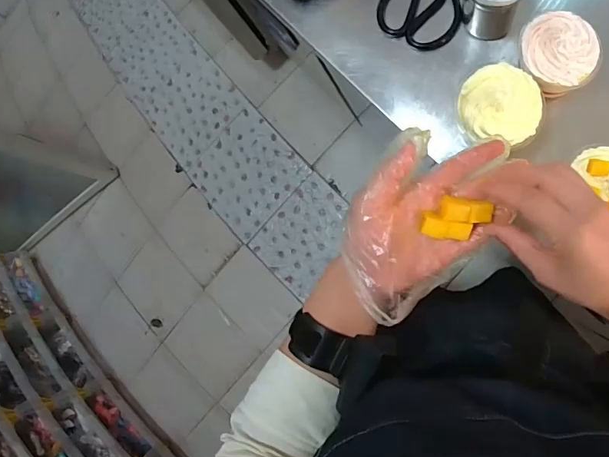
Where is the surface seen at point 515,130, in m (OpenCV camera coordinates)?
(0.195, -0.091, 0.403)

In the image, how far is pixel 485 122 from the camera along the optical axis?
408 millimetres

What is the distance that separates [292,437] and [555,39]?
0.438m

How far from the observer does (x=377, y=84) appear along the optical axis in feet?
1.754

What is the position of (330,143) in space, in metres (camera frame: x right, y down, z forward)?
(0.072, -0.243, 1.347)

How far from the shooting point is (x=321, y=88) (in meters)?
1.362

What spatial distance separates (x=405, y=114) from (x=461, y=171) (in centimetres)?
19.8

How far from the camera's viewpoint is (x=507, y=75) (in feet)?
1.311

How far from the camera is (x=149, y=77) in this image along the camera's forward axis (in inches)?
58.60

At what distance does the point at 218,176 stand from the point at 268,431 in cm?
112.0

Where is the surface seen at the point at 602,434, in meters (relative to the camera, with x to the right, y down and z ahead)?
(0.147, 0.120, 0.202)

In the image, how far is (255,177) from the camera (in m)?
1.381

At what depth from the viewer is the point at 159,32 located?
4.925ft

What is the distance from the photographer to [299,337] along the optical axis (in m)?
0.378

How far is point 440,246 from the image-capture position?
35.9cm

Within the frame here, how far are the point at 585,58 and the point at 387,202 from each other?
0.268 metres
